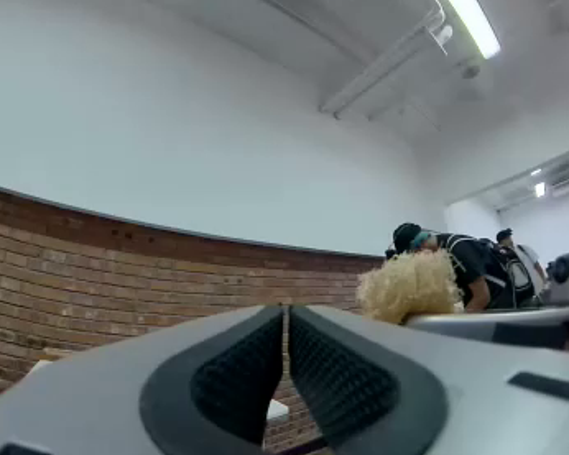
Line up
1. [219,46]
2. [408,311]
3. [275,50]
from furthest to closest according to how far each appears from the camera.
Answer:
[275,50], [219,46], [408,311]

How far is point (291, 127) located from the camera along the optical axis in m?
1.938

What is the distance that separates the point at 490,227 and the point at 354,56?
12.376 feet

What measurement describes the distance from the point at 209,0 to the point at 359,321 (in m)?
2.352

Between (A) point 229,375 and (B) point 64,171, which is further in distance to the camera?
(B) point 64,171

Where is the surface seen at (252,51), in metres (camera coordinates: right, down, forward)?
(-0.298, -1.594, 1.897)

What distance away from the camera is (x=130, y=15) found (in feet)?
4.065

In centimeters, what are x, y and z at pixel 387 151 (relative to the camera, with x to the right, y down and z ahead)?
(129.3, -91.8, 286.3)

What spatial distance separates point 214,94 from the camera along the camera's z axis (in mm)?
1559

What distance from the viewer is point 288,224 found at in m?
1.684

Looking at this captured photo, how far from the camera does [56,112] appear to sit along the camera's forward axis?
36.69 inches

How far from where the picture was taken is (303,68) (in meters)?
2.154

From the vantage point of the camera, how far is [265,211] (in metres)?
1.598

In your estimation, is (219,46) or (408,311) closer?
(408,311)

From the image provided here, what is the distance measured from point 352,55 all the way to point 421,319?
8.567 ft

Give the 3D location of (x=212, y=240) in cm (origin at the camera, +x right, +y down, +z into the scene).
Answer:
(-43.5, 8.6, 149.4)

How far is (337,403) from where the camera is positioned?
84 mm

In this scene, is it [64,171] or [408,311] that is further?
[64,171]

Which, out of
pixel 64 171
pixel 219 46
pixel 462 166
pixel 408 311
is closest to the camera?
pixel 408 311

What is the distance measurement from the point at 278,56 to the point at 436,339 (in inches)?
100.40

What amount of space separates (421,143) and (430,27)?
86.93 inches

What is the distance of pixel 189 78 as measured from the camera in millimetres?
1461

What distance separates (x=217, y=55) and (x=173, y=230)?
143.5cm
